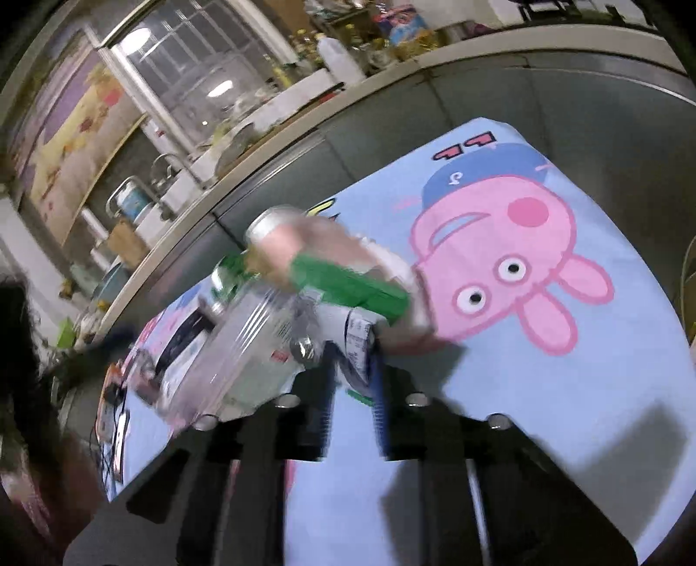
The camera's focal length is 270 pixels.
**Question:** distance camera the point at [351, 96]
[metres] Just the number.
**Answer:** 0.610

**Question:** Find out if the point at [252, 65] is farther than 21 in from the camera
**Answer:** Yes

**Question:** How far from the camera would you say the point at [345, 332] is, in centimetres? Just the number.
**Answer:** 10.8

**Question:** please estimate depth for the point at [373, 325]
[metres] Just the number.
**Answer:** 0.100

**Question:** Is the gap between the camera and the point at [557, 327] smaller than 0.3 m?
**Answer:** Yes

